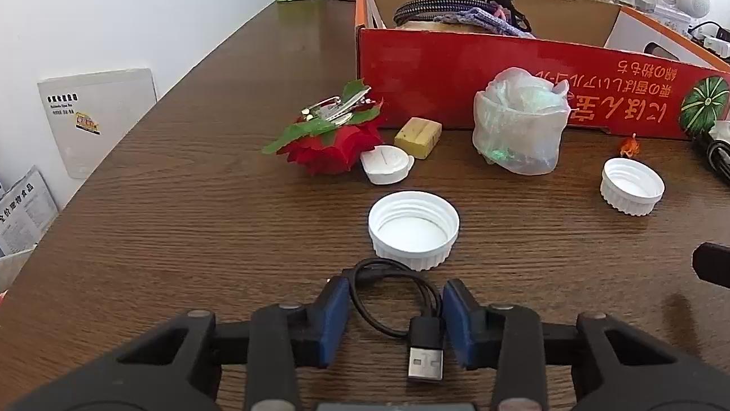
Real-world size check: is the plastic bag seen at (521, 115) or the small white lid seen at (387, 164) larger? the plastic bag
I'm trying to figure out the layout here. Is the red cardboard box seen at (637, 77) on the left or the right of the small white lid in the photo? right
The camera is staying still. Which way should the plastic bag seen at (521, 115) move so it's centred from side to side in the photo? left
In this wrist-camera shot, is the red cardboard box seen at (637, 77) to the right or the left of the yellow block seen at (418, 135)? right
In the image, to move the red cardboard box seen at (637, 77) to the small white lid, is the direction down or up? down
